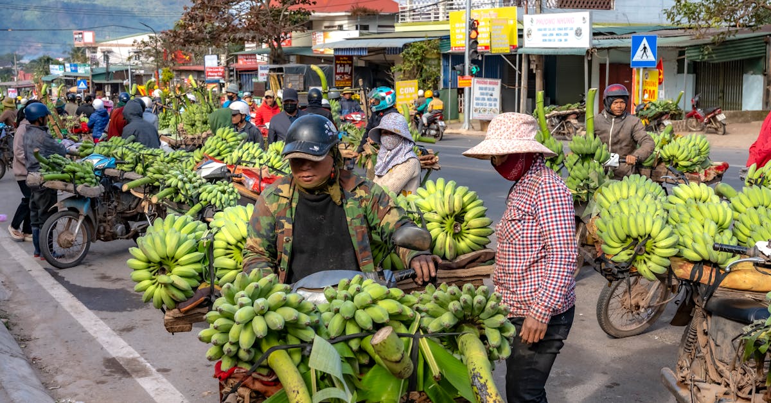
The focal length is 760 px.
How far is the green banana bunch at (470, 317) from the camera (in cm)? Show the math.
Opposite edges: (412, 293), (514, 337)
Actual span ≈ 39.2 cm
Span in pixels = √((514 - 412)² + (337 - 293)²) = 111 px
Depth = focal length · actual span / span in pixels = 760 · 39.2 / 111 = 268.4 cm
